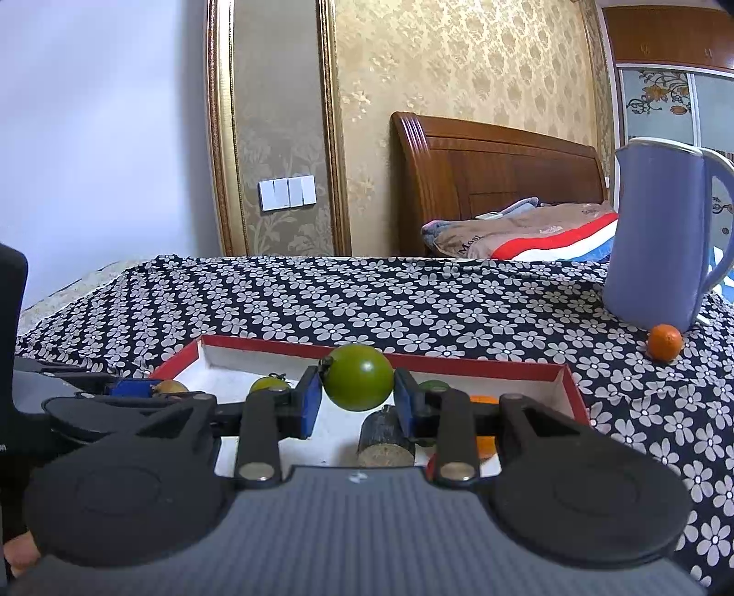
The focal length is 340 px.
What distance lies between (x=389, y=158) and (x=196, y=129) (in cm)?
68.0

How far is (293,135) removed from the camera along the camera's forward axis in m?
0.956

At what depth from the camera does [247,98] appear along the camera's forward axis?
2.806 feet

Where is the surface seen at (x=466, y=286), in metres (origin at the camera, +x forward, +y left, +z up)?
(0.457, -0.151, 0.005)

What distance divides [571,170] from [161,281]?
2099 mm

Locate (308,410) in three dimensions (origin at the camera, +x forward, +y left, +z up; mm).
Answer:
(98, 15, -36)

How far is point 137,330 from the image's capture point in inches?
15.51

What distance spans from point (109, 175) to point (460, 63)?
142.8cm

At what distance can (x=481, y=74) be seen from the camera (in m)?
1.285

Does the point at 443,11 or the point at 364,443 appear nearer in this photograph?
the point at 364,443

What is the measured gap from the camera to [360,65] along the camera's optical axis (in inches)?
40.15

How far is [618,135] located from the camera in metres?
2.156

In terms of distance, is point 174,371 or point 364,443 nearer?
point 364,443

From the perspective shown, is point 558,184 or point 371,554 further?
point 558,184

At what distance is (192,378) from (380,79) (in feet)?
3.891

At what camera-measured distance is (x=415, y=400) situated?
0.098 m

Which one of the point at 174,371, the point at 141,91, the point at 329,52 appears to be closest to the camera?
the point at 174,371

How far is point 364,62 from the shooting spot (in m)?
1.025

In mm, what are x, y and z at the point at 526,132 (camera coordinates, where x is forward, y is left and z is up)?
(1455, -867, 805)

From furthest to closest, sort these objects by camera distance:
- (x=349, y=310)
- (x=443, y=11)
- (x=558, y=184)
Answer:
(x=558, y=184), (x=443, y=11), (x=349, y=310)

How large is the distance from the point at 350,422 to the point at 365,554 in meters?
0.206

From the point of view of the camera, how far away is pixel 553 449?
0.184 feet

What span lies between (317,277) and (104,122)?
2.794 ft
